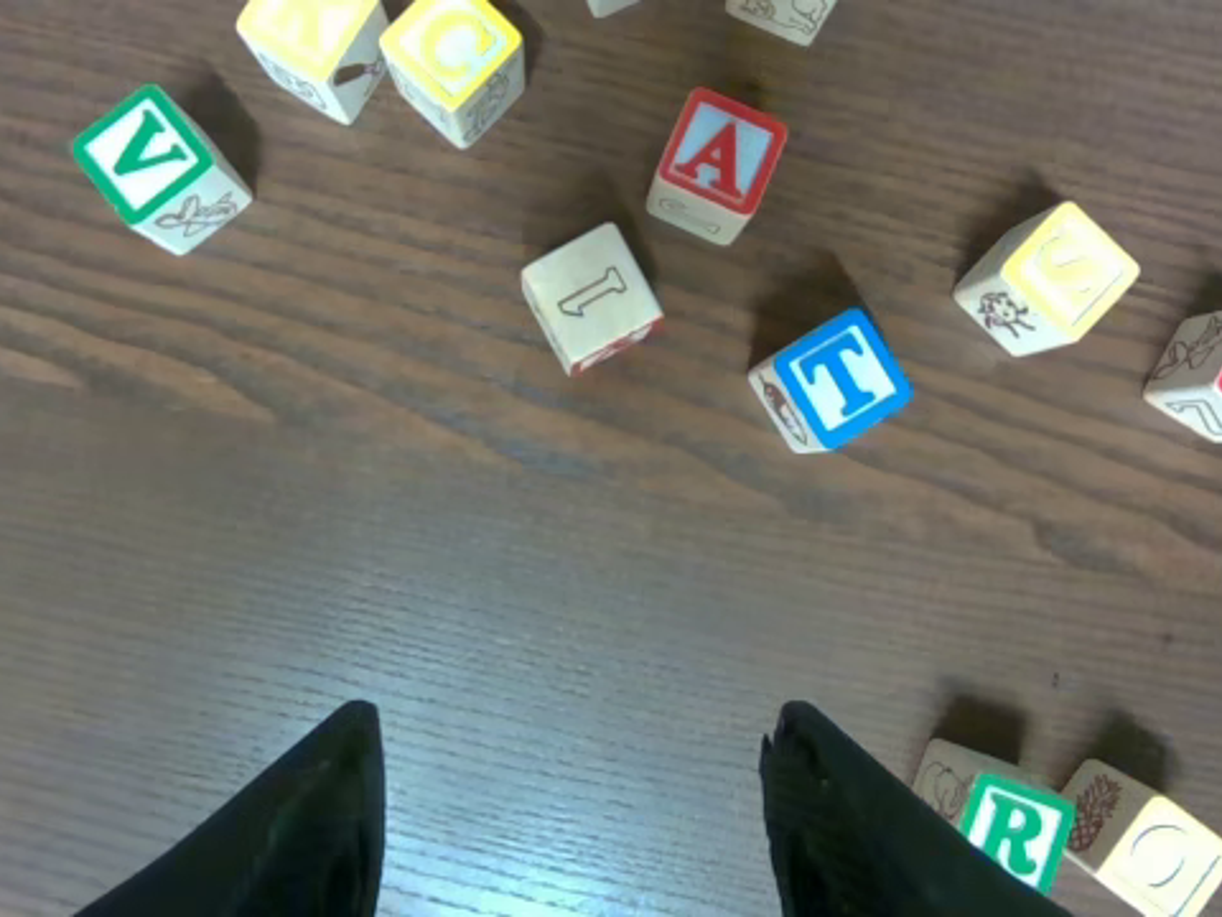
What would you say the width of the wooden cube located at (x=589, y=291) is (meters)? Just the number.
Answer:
0.031
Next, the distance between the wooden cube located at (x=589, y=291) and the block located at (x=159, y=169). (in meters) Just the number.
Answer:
0.122
